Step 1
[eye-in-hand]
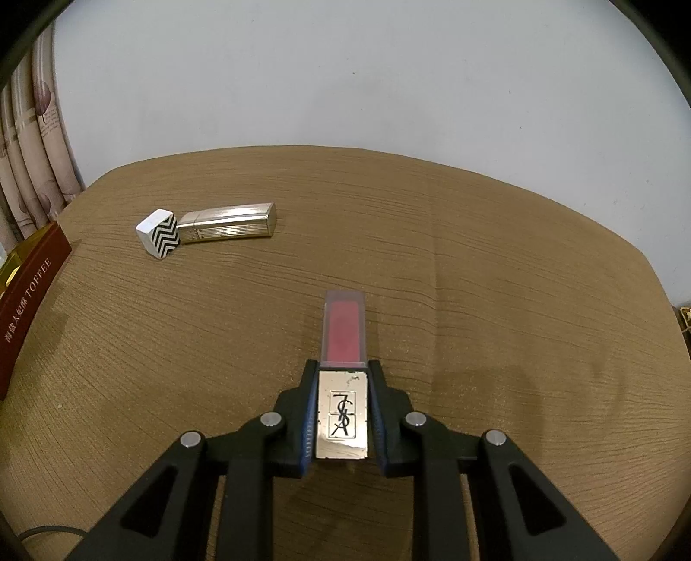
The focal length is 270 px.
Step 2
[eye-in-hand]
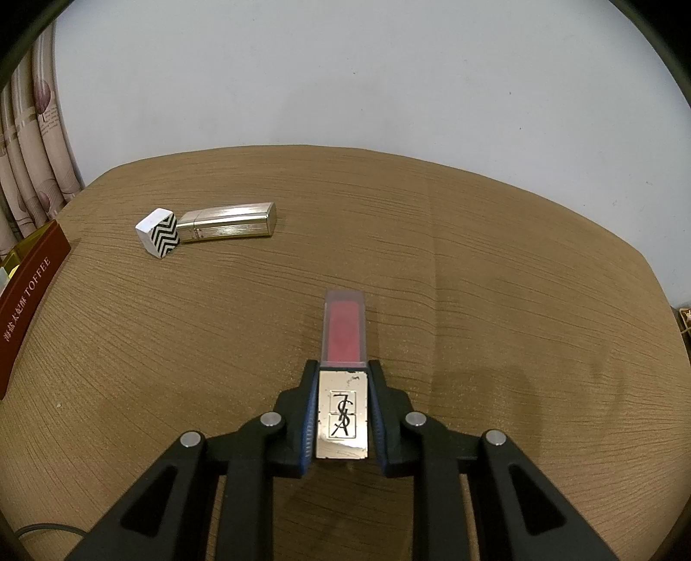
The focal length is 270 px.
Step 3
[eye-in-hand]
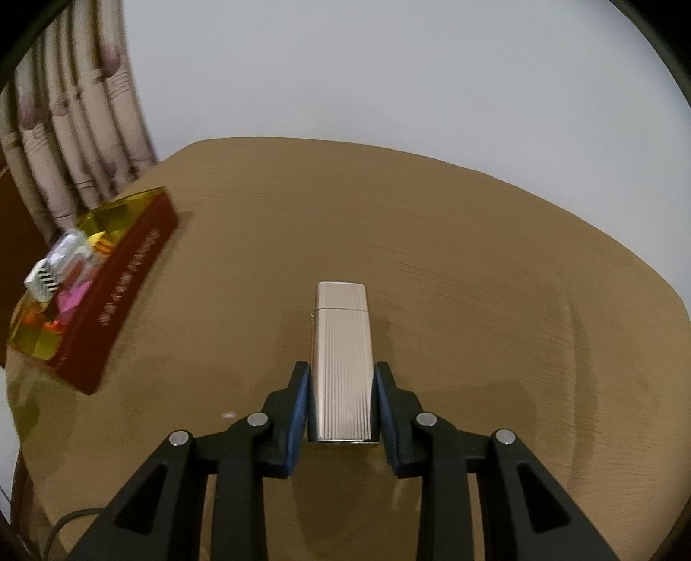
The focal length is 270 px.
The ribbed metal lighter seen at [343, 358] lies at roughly eleven centimetres from the camera.
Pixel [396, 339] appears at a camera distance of seventeen centimetres.
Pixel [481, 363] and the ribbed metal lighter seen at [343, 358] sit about ten centimetres from each other.
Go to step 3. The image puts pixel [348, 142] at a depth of thirty-nine centimetres.
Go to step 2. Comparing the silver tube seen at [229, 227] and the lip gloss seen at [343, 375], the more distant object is the silver tube.
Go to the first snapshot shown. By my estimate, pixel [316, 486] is nine centimetres from the camera.
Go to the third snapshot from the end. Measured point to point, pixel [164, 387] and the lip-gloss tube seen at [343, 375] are ten centimetres apart.
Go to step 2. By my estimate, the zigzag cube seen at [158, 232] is seventeen centimetres from the camera.
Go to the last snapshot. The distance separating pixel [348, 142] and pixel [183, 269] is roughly thirty-three centimetres.
